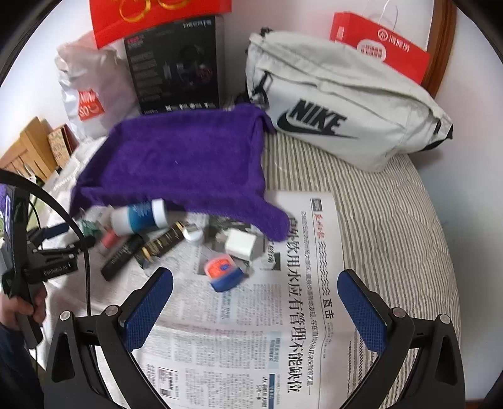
### Is there more horizontal room between the blue label located at column 140, row 215 and the left edge of the photo than between it and the right edge?
A. no
B. yes
A

### Which side of the white charger cube located at column 240, row 244, right or left as the camera sees it, would you poke so that it slides closer to the blue label located at column 140, row 215?
A. right
B. left
A

